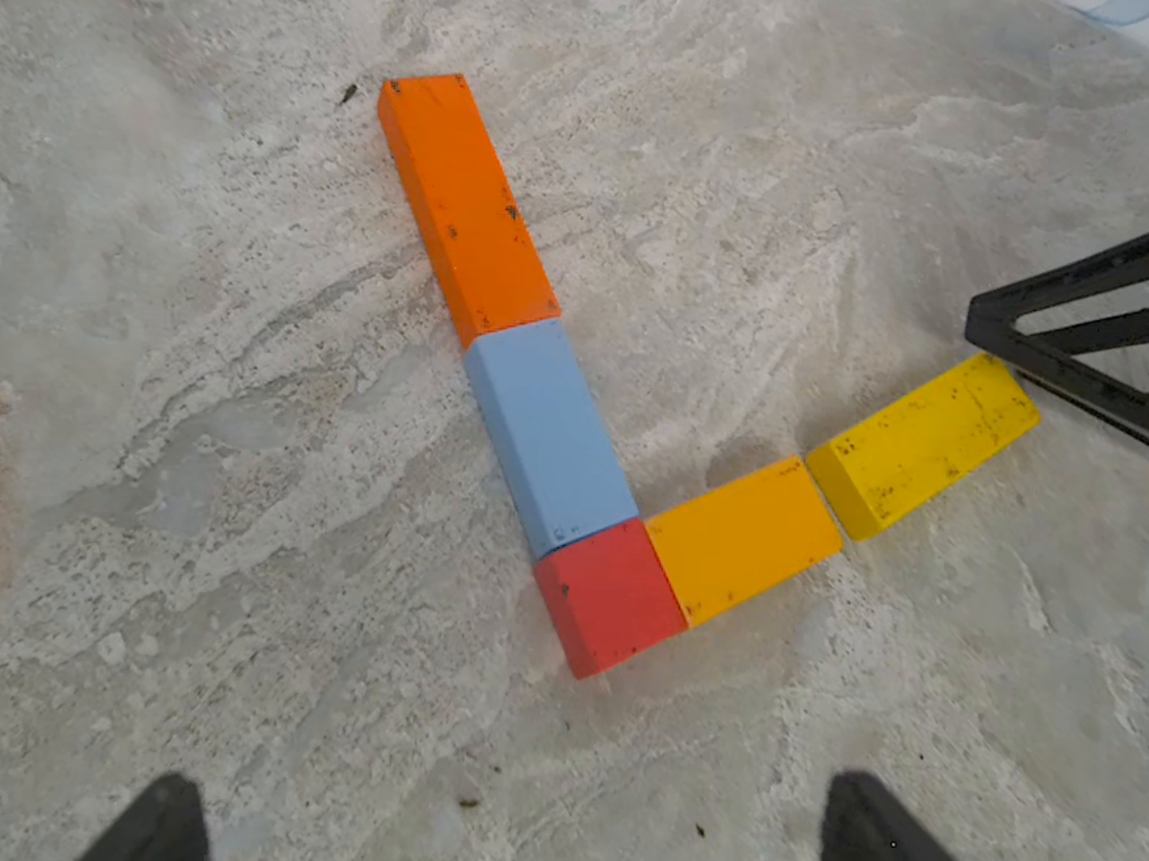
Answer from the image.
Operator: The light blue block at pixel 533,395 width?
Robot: About 3.1 centimeters across.
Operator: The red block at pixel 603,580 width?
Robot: About 3.2 centimeters across.
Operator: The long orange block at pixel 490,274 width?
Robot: About 3.2 centimeters across.
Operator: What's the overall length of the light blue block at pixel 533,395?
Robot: My estimate is 5.9 centimeters.
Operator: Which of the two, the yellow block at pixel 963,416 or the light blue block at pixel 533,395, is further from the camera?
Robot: Looks like the yellow block.
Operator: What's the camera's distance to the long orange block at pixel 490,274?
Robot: 26.4 centimeters, roughly.
